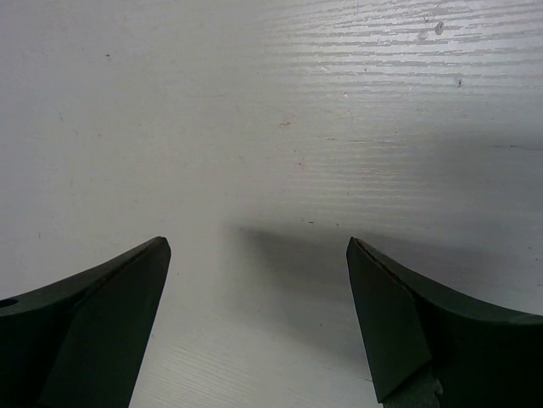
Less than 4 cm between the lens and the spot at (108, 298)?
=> nope
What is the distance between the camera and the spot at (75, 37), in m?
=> 0.215
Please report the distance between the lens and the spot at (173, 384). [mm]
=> 273
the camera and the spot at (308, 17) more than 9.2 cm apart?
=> yep
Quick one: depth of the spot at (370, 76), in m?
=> 0.144
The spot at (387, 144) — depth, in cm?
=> 14.8
